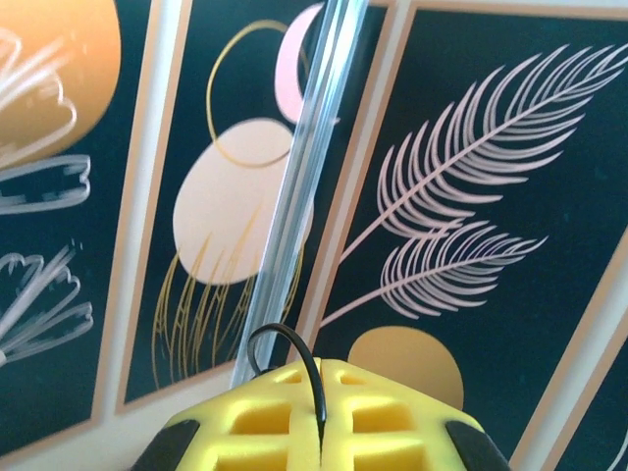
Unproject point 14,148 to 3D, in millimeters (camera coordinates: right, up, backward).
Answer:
(-251, 75, -323)

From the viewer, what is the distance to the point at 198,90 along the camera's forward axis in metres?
0.44

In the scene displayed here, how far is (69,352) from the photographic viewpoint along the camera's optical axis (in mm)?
433

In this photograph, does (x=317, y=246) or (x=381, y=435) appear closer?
(x=381, y=435)

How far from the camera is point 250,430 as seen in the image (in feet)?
0.24

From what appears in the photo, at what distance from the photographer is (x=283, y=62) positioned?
518mm

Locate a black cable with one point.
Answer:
(294, 343)

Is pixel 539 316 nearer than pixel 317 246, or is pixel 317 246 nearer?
pixel 539 316

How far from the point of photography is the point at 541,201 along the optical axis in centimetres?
43.8

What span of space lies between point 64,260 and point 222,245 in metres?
0.21

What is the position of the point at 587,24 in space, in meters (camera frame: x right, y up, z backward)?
(0.288, 0.224, -0.403)

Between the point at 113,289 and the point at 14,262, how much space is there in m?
0.11

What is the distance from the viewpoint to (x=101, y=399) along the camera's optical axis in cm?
49.2

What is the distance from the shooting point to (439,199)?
0.51m

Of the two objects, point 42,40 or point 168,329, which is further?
point 168,329

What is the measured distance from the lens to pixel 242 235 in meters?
0.59

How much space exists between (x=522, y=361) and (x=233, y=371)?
470 mm

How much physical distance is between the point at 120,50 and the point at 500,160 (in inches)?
16.70
